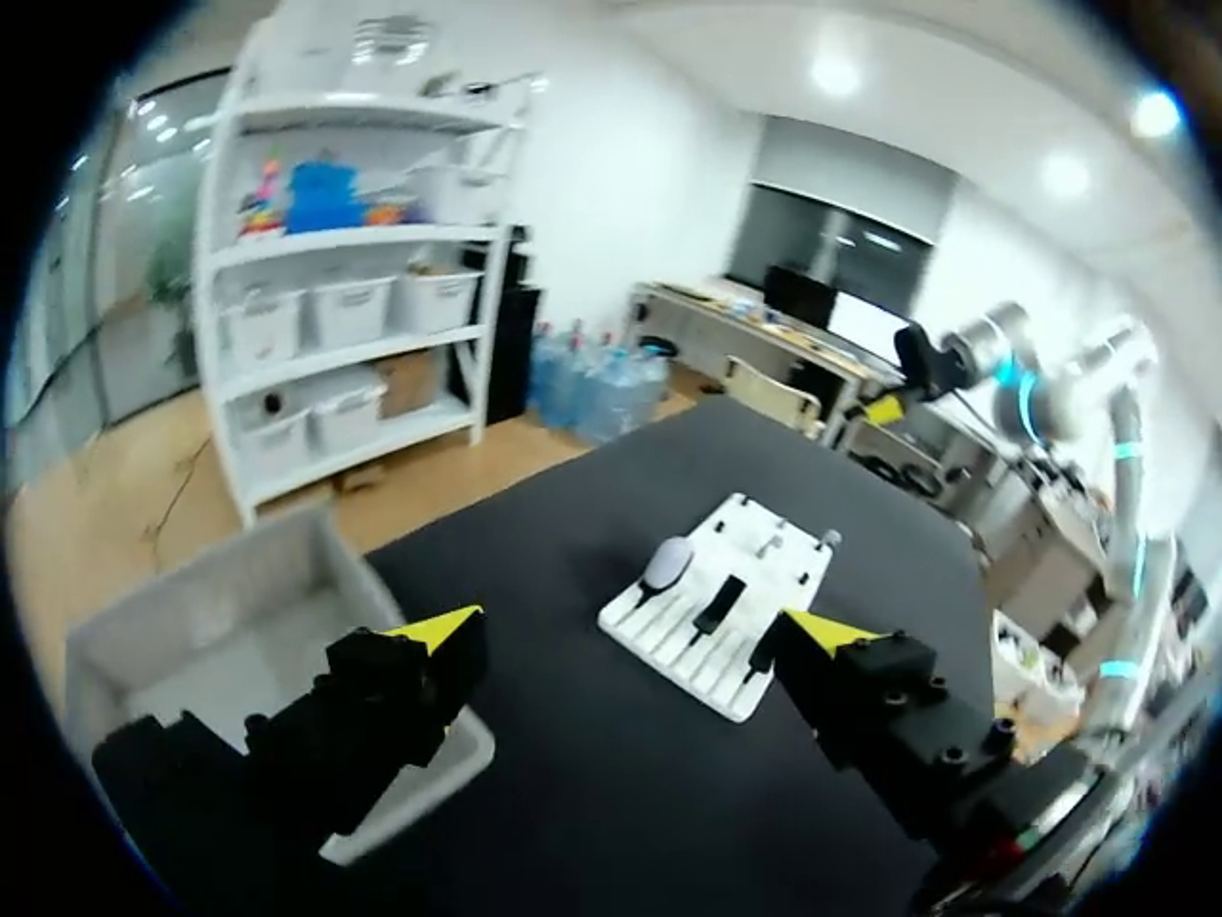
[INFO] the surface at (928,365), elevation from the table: 10.8 in
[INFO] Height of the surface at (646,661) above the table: 0.0 in
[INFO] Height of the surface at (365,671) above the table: 8.4 in
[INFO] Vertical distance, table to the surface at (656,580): 1.5 in
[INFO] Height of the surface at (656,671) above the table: 0.0 in
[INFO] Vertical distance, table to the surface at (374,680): 8.4 in
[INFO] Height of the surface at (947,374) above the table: 10.8 in
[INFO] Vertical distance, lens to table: 11.4 in
